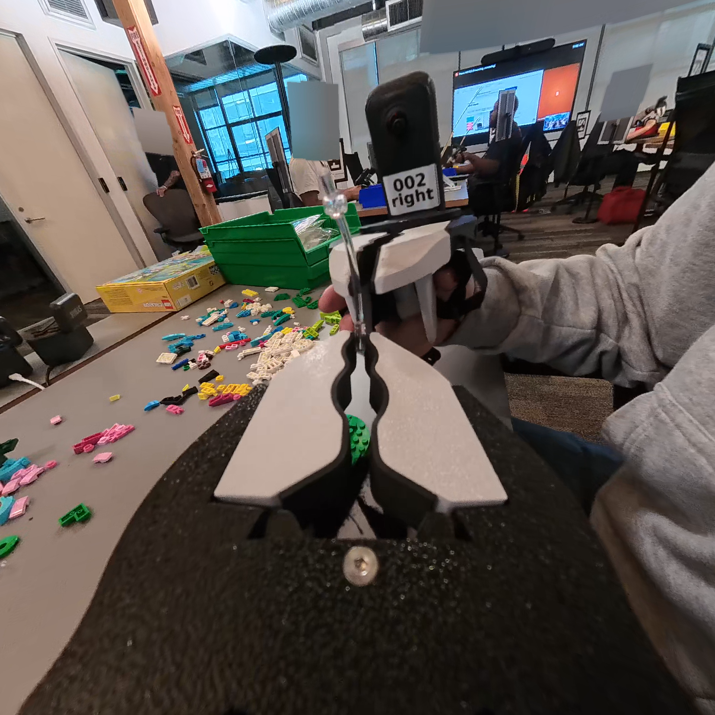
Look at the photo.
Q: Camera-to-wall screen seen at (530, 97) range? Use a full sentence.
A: In this image, the depth of the wall screen seen at (530, 97) is roughly 4.22 metres.
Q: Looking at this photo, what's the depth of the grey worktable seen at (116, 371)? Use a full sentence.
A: From where the picture was taken, the grey worktable seen at (116, 371) is about 0.42 metres away.
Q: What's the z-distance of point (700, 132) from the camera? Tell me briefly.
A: In camera coordinates, point (700, 132) has a depth of 1.73 metres.
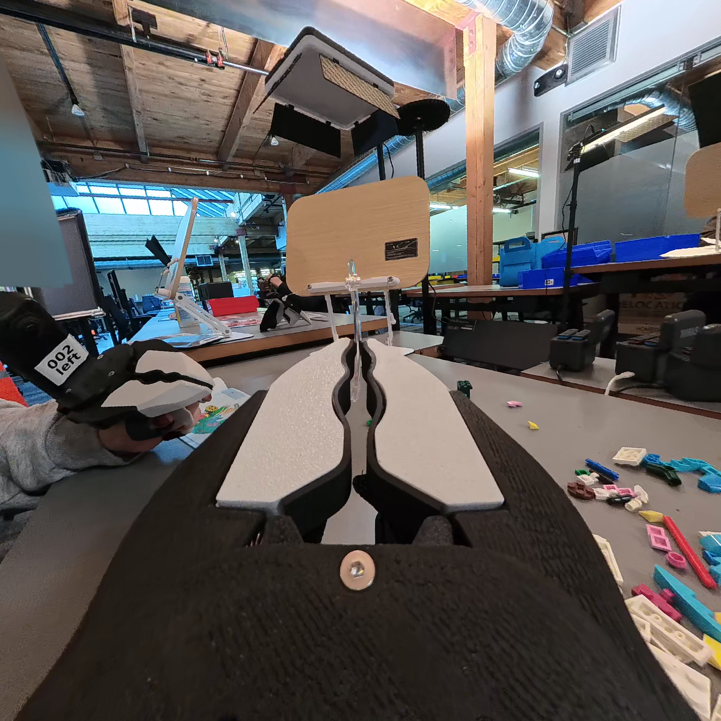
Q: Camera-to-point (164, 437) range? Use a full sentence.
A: In this image, the depth of point (164, 437) is roughly 0.31 metres.
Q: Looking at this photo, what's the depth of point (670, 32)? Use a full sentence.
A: From where the picture was taken, point (670, 32) is about 2.47 metres away.
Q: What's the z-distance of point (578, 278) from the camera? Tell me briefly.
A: In camera coordinates, point (578, 278) has a depth of 1.63 metres.
